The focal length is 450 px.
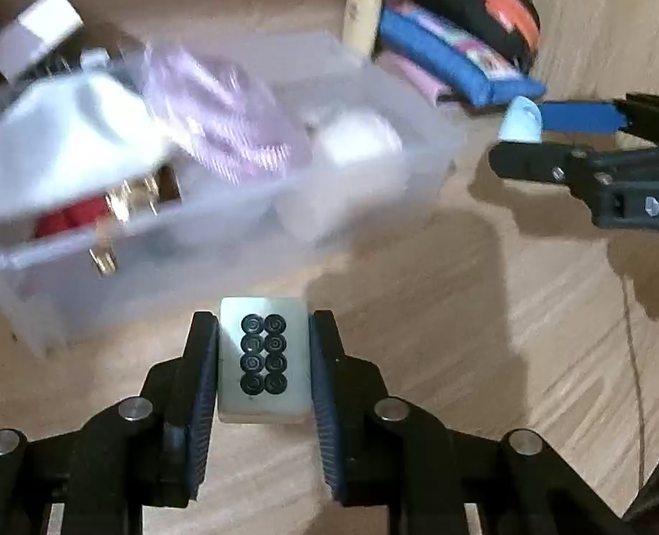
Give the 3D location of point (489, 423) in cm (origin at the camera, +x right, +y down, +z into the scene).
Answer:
(8.3, 8.0, 20.7)

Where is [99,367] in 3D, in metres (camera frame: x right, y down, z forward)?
(-0.110, 0.052, 0.192)

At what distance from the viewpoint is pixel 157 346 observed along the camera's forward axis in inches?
8.13

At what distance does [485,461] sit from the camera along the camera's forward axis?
0.247 ft

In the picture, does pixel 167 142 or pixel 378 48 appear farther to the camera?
pixel 378 48

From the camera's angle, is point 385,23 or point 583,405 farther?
point 385,23

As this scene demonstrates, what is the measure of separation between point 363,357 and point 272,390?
0.12 meters

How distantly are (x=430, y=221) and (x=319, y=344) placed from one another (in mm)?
208

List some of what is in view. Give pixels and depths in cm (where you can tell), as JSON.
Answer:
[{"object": "white mahjong tile", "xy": [264, 356], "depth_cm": 11.1}, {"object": "clear plastic bin", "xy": [121, 280]}]

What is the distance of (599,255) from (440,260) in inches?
5.75

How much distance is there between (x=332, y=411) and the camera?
0.08m

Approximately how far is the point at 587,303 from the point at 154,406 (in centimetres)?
28.4

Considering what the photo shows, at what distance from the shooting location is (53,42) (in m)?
0.23

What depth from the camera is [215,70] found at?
0.21 m

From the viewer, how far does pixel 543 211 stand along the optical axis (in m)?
0.32

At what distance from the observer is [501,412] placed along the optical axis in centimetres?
21.2

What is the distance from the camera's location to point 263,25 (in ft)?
1.28

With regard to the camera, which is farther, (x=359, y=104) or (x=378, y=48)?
(x=378, y=48)
